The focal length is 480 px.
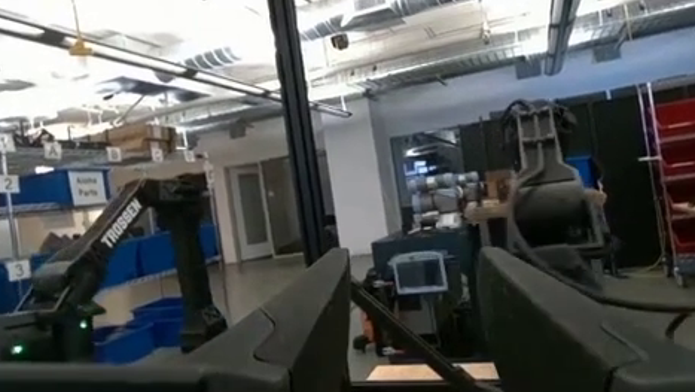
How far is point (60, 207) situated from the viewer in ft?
10.266

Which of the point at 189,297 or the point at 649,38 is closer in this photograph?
the point at 189,297

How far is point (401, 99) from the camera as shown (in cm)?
535.6

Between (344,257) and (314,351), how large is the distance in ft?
0.106

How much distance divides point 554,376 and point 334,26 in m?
4.287

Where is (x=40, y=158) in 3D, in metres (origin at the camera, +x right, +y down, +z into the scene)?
(-1.967, -0.240, 3.150)

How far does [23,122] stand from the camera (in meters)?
4.540

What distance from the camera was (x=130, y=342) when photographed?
130.02 inches

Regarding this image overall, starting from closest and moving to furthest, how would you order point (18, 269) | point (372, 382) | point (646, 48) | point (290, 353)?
point (290, 353) < point (372, 382) < point (18, 269) < point (646, 48)

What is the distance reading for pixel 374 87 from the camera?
538.0 cm

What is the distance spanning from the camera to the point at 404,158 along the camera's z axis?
17.369ft

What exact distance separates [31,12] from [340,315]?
4.369 metres

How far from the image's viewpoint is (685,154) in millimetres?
3687

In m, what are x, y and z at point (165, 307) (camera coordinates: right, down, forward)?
(-1.364, 0.840, 3.698)

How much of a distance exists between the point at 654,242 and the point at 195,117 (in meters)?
4.612

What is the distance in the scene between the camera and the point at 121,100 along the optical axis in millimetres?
4862

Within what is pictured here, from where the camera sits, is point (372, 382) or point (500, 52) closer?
point (372, 382)

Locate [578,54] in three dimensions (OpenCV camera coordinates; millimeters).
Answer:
(2362, -1446, 4796)

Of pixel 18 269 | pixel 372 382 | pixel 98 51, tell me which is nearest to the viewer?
pixel 372 382

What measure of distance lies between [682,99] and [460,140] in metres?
2.016

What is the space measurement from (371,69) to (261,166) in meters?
1.596

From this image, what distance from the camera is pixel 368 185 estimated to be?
5364mm
